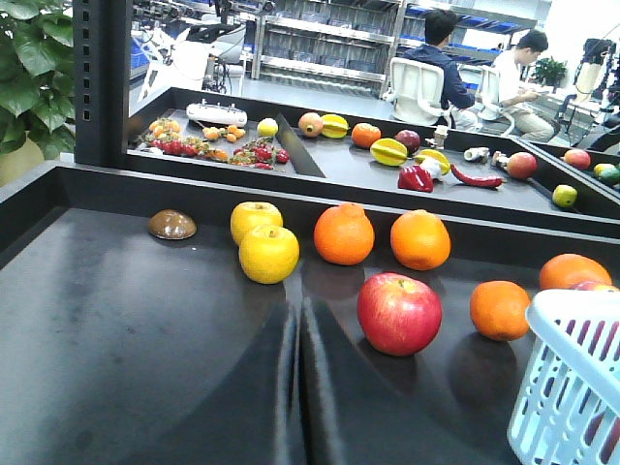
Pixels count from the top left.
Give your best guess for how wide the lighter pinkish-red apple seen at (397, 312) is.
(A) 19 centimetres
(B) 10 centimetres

B

